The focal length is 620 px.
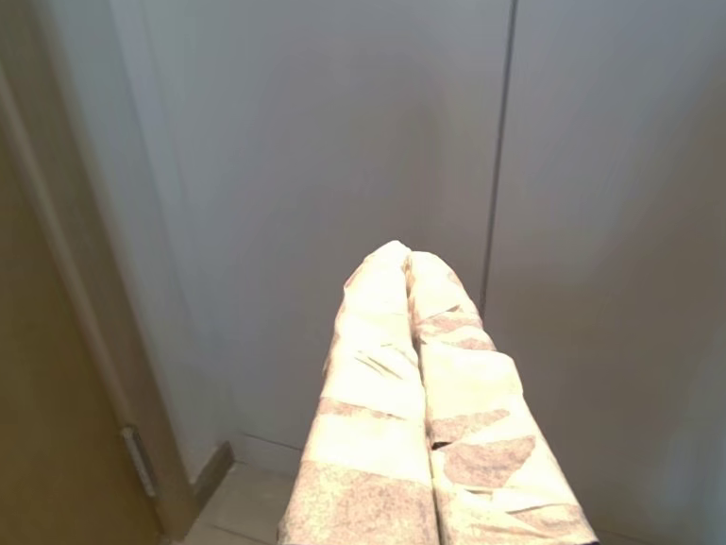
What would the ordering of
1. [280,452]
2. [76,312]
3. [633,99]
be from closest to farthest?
1. [633,99]
2. [76,312]
3. [280,452]

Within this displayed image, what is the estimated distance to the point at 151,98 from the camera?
0.837 m

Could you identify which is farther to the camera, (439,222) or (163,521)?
(163,521)

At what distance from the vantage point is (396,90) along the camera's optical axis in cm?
68.3

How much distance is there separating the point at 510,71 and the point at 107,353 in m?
0.684

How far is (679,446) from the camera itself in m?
0.818

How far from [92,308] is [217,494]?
59.4cm

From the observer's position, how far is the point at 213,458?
1.277 m

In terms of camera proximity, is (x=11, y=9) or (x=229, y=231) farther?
(x=229, y=231)

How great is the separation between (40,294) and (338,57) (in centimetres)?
48.0

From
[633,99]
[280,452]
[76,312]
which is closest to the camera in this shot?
[633,99]

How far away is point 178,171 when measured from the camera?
894 mm

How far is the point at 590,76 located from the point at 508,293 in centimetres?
28.4

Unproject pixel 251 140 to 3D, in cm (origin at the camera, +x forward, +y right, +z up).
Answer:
(80.5, -14.4, 17.0)

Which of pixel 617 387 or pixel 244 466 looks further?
pixel 244 466

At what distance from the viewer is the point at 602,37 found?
56.6 centimetres

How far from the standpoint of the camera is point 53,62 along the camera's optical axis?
722 millimetres

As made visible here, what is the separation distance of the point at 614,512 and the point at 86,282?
85.9 cm

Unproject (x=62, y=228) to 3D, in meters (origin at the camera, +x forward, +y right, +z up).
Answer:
(0.783, -0.384, 0.056)

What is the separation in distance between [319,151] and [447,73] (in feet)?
0.637

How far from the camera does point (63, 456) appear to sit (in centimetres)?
87.7

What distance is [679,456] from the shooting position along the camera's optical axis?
830 mm

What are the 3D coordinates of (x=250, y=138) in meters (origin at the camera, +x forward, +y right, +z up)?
(0.802, -0.145, 0.172)
